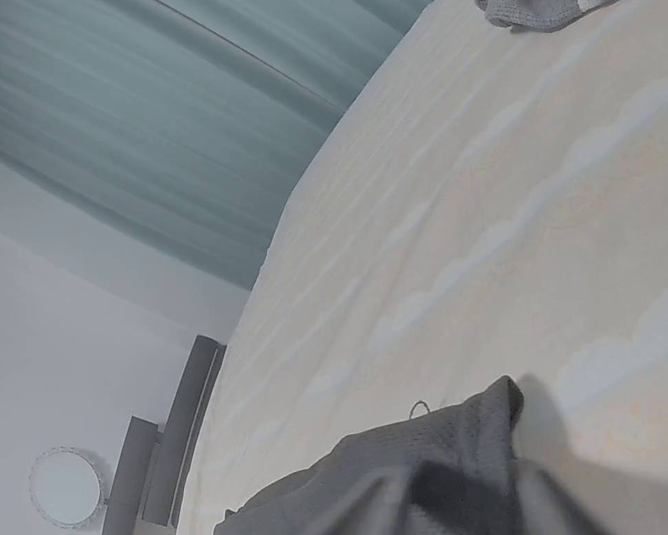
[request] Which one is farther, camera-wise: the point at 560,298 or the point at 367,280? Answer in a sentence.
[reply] Given the point at 560,298 and the point at 367,280, the farther one from the lens is the point at 367,280.
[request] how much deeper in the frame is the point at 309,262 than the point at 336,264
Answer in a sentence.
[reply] The point at 309,262 is farther from the camera than the point at 336,264 by 12.9 centimeters.
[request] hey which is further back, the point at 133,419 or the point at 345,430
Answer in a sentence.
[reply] Comparing the point at 133,419 with the point at 345,430, the object at greater depth is the point at 133,419.
